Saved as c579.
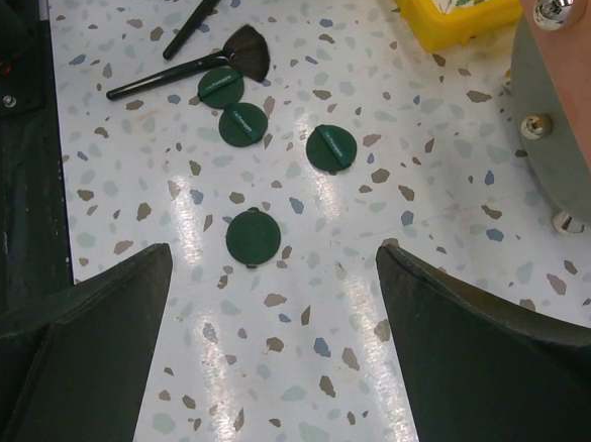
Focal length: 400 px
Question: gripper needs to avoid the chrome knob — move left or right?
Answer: left

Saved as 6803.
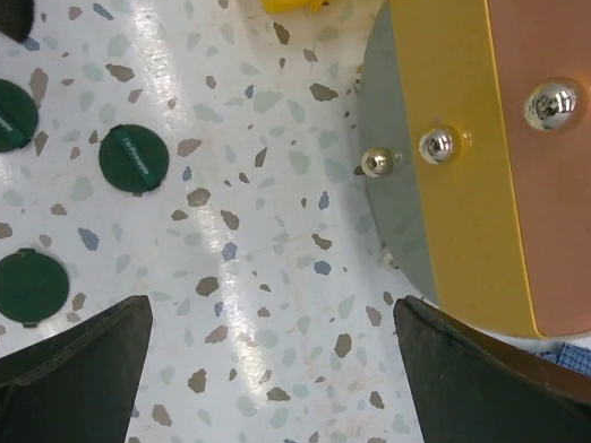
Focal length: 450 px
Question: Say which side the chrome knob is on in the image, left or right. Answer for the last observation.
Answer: right

